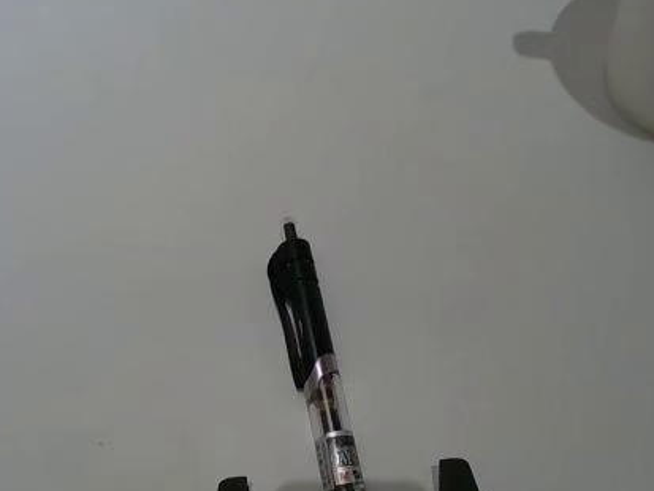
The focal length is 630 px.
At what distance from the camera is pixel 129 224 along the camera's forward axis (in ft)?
0.705

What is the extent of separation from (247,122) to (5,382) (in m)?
0.122

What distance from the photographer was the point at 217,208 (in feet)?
0.712

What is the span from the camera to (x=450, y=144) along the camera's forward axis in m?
0.228

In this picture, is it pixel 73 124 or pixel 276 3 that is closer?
pixel 73 124

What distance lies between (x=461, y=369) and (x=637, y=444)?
0.054m

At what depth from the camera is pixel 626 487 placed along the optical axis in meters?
0.171

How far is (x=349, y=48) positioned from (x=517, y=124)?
73mm

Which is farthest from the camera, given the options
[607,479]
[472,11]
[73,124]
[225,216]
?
[472,11]

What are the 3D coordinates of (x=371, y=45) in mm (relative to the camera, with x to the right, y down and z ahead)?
(18, -79, 254)

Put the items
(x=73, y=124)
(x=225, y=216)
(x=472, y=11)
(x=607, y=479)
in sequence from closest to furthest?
1. (x=607, y=479)
2. (x=225, y=216)
3. (x=73, y=124)
4. (x=472, y=11)

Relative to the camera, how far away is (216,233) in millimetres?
212

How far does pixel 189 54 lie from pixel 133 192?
67mm

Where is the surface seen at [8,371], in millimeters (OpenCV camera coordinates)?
(-99, 39, 190)

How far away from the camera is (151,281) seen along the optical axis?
20.4 centimetres

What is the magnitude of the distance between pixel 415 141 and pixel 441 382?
0.294 feet

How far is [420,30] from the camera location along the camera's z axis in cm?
25.7

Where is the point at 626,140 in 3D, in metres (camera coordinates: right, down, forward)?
(0.108, -0.038, 0.228)

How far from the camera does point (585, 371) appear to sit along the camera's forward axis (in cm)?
18.7

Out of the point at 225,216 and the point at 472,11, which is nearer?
the point at 225,216

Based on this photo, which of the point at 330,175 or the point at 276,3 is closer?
the point at 330,175

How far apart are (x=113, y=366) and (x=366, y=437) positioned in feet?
0.265

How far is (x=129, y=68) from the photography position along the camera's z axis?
0.251m
